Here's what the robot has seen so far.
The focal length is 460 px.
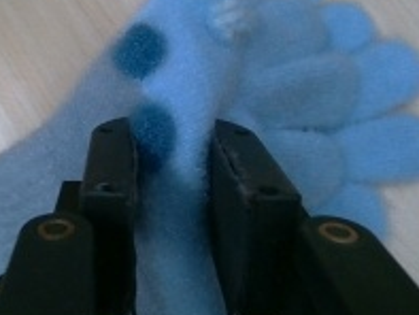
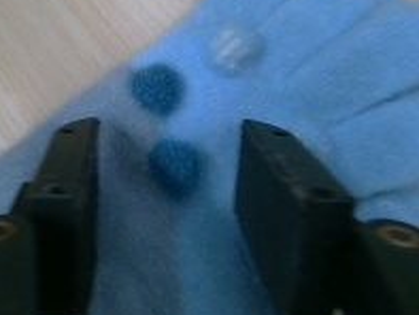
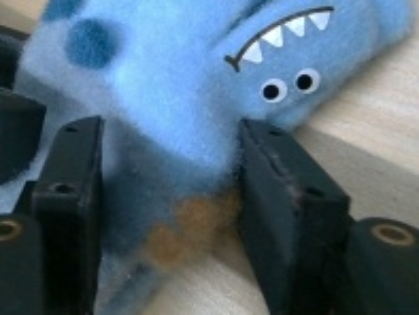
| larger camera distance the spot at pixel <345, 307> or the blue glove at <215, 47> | The blue glove at <215, 47> |
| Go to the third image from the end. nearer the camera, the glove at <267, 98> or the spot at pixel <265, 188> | The spot at pixel <265, 188> |
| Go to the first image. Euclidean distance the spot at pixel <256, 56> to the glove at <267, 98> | 1.1 centimetres |
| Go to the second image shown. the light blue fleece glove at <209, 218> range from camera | 9.6 centimetres |
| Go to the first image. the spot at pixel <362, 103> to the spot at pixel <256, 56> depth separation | 3.2 centimetres |
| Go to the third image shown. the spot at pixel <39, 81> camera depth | 11.7 centimetres |
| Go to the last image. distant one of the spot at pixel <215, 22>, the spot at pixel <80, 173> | The spot at pixel <215, 22> |
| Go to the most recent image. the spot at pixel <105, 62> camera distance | 11.2 centimetres |
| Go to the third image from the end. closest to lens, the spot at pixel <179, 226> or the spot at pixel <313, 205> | The spot at pixel <179, 226> |
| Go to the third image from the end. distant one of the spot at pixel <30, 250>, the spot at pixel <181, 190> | The spot at pixel <181, 190> |
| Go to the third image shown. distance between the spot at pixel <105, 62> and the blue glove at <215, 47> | 2.8 centimetres |
